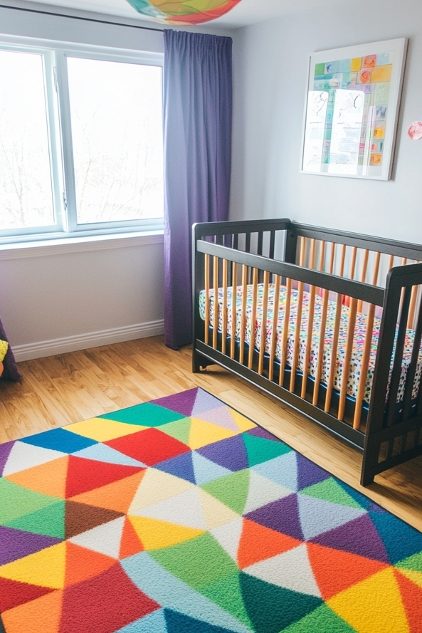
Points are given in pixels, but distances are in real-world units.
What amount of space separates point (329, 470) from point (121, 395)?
1.23 m

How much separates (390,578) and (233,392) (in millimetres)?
1381

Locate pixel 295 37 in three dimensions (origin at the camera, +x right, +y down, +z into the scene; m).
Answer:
(0.53, -1.76, 3.12)

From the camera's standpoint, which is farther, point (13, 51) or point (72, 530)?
point (13, 51)

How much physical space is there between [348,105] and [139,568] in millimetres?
2578

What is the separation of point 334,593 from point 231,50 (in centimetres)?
342

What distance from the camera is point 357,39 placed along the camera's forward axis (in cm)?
278

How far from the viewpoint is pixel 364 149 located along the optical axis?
9.25 feet

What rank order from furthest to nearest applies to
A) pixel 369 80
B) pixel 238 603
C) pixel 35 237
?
pixel 35 237, pixel 369 80, pixel 238 603

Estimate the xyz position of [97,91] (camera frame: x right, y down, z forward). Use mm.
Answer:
(-773, -1525, 3280)

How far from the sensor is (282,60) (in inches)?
128

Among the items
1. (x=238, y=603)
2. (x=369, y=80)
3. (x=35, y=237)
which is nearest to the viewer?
(x=238, y=603)

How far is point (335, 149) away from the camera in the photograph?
2.99 m

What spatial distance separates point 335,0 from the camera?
2808 millimetres

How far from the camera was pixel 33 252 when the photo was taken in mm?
3141

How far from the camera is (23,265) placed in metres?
3.14

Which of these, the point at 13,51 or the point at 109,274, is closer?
the point at 13,51

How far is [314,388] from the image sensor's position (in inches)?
92.2

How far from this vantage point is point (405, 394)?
210 cm

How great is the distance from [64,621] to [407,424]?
1497 millimetres

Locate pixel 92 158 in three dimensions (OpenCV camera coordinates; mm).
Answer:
(-822, -1097, 3370)

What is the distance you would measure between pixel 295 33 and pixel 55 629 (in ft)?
10.9
